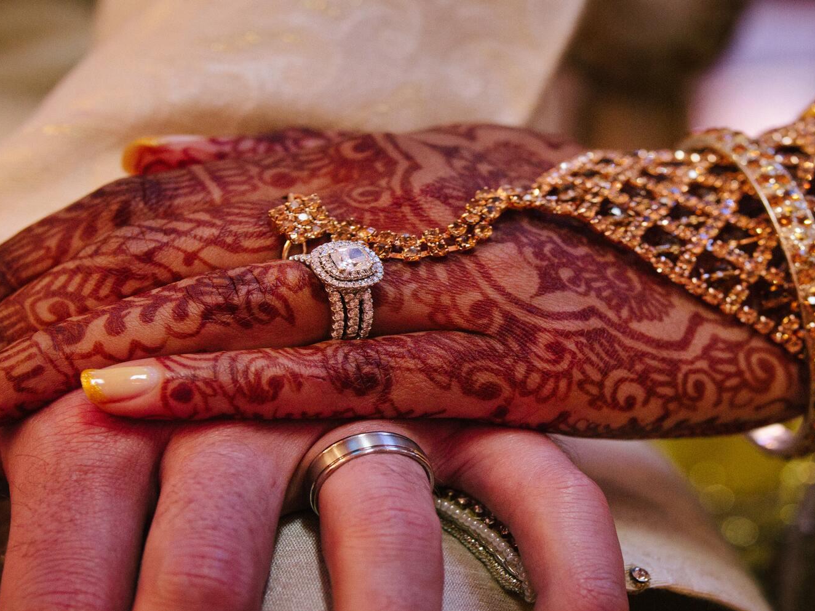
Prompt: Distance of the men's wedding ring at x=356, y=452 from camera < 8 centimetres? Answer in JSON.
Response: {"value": false}

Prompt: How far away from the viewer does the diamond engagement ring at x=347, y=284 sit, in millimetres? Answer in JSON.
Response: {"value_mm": 181}

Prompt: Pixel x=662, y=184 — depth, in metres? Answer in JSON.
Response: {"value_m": 0.220}

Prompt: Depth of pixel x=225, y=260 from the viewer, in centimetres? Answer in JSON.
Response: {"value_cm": 19.0}

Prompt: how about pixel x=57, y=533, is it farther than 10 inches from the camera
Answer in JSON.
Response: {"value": false}

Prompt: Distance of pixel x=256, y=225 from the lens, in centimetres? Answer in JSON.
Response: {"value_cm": 19.3}

